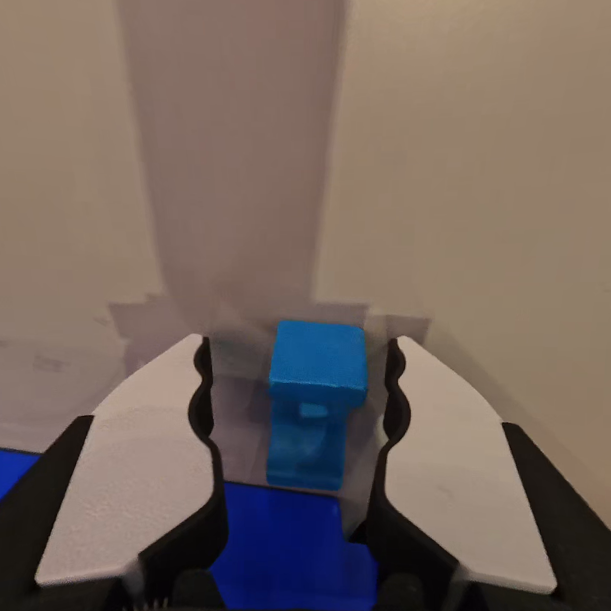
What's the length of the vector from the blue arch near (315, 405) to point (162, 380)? 2.1 inches
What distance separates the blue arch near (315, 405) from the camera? 5.2 inches
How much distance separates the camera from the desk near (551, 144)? 4.2 inches
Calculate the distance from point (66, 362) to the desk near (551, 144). 6.9 inches
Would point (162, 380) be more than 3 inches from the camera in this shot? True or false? true
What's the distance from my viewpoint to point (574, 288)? 5.0 inches
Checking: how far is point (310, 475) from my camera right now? 5.6 inches
